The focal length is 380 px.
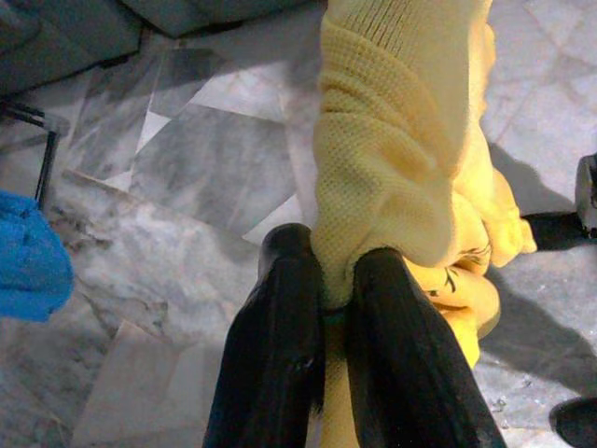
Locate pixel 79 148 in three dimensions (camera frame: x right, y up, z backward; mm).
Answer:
(-695, 234, -1177)

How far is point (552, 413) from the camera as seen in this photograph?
590 millimetres

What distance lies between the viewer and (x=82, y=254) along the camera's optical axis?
106.1cm

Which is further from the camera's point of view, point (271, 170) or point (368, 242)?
point (271, 170)

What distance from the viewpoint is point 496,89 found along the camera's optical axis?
768 millimetres

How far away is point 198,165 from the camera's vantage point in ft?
3.254

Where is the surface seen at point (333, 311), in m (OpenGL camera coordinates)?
(0.007, -0.018, -0.076)

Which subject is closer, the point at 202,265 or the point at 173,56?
the point at 202,265

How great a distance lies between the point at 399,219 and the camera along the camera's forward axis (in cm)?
8.0

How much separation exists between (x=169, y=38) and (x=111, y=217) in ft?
1.909

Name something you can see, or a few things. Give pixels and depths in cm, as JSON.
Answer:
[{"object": "yellow garment", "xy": [392, 149], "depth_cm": 8.1}]

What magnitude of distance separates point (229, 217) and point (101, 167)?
1.617 feet

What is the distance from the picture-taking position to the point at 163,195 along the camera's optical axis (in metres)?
1.007

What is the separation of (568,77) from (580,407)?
59.4 cm

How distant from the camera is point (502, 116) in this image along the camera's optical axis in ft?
2.456

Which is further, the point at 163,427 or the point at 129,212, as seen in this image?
the point at 129,212

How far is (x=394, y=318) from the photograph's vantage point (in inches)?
2.49

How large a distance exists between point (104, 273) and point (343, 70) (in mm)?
1089
